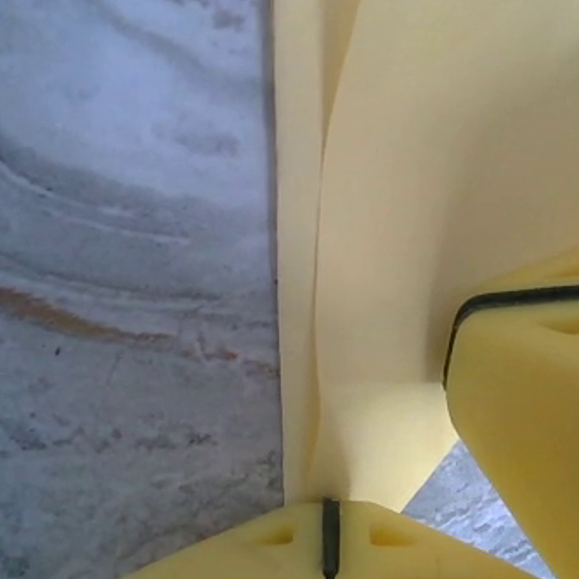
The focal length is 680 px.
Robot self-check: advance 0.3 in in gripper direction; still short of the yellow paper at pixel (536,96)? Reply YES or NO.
YES.

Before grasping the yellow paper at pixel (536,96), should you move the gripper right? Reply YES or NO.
YES.

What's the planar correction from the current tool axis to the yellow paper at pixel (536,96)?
Right by 1.0 in; up by 2.2 in.

